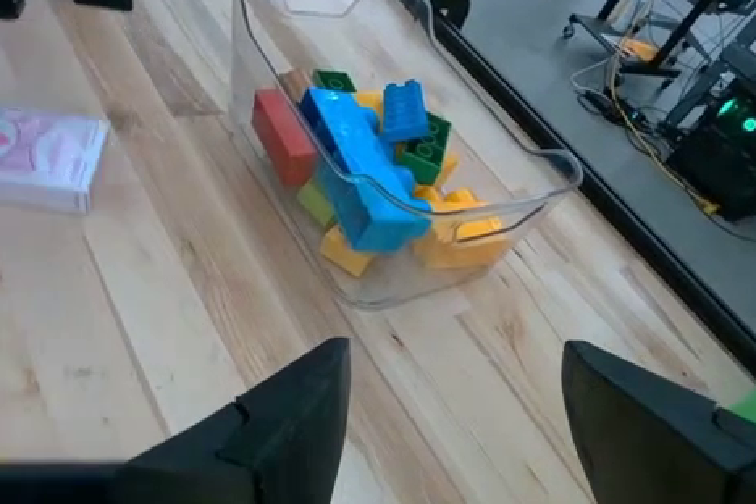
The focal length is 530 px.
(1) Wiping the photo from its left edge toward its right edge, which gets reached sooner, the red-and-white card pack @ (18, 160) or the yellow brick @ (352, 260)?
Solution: the red-and-white card pack
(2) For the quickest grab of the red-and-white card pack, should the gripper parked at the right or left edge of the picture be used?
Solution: left
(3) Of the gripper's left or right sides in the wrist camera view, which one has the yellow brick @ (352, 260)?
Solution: left
